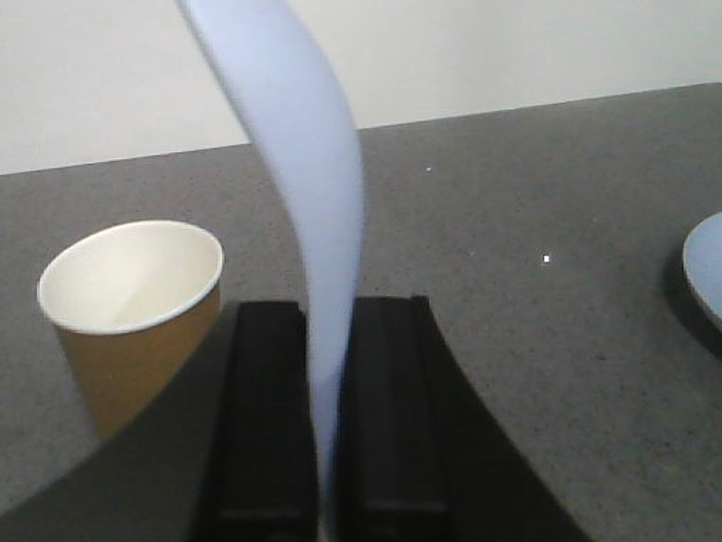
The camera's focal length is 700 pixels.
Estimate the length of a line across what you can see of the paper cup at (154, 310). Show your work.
Actual size ≈ 7.7 cm
Opposite edges: (66, 352), (218, 281)
Apparent size = √((218 - 66)² + (352 - 281)²) = 168 px
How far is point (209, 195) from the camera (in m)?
0.68
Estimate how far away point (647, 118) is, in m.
0.78
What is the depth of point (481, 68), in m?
0.80
